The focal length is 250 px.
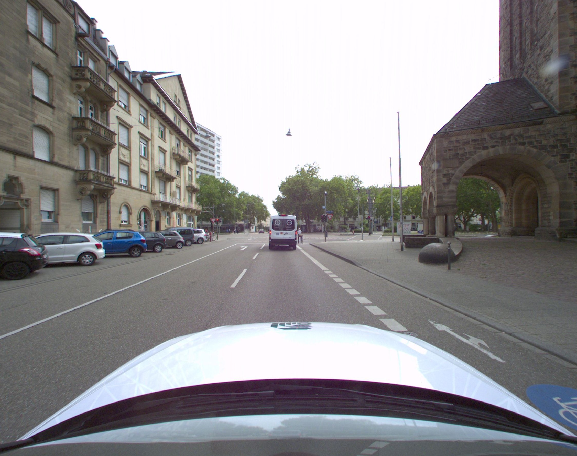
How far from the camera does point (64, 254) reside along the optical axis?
10576 mm

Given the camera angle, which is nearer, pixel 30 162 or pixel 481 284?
pixel 481 284

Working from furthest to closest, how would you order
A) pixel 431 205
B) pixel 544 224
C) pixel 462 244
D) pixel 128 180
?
1. pixel 128 180
2. pixel 431 205
3. pixel 544 224
4. pixel 462 244

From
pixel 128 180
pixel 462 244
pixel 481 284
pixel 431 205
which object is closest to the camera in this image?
pixel 481 284

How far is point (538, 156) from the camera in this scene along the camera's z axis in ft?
42.7

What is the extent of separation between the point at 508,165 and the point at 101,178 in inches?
1114

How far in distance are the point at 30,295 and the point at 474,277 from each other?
11.6 meters

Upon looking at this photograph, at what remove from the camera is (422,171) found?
68.0 feet

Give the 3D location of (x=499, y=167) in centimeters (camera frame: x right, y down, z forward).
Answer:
(1407, -397, 1665)

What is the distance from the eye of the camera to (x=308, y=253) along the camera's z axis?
50.8 ft

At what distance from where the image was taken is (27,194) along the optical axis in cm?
1415

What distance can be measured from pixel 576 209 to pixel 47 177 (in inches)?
1167

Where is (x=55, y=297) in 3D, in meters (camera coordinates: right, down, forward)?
(-5.61, 1.65, 5.95)

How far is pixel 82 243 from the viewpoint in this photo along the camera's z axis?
36.1 ft

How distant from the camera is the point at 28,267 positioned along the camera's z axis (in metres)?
8.26

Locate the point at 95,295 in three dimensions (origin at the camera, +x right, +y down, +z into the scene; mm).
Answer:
(-4591, 1593, 5875)

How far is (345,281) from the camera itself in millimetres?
7172

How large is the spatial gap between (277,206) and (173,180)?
1588 inches

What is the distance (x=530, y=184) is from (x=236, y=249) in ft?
66.8

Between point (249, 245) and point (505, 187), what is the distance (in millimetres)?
21131

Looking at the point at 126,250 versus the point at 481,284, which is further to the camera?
the point at 126,250

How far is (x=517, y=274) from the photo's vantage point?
6.99 m

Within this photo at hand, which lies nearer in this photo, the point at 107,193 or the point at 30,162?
the point at 30,162
